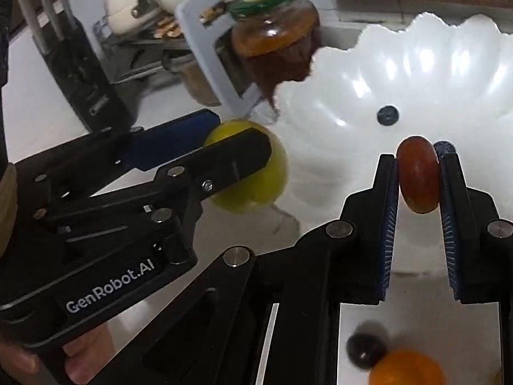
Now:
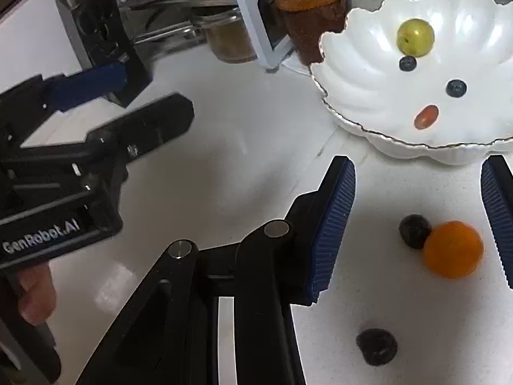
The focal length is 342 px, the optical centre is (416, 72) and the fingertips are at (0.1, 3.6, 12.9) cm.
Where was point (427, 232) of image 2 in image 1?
[379, 354]
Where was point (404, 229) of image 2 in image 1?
[351, 346]
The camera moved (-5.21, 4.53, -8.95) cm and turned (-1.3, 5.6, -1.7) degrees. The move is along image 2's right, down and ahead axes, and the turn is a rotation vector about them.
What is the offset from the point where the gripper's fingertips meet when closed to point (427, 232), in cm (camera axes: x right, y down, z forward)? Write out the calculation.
In image 1: (379, 354)
Lens distortion: too large to triangulate
Depth by eye ≈ 24.2 cm
Right of the camera ≈ 0.8 cm
Down from the camera ≈ 12.2 cm
Offset = (right, down, depth) - fingertips = (0.8, 12.2, 24.2) - (0.1, 3.6, 12.9) = (0.7, 8.6, 11.3) cm
Would the fingertips close on that exact spot? no
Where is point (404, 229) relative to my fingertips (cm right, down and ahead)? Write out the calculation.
In image 1: (351, 346)
Lens distortion: too large to triangulate
Depth by eye ≈ 24.6 cm
Right of the camera ≈ -0.9 cm
Down from the camera ≈ 12.2 cm
Offset = (right, down, depth) - fingertips = (-0.9, 12.2, 24.6) - (0.1, 3.6, 12.9) = (-1.0, 8.6, 11.7) cm
Would the fingertips close on that exact spot? no
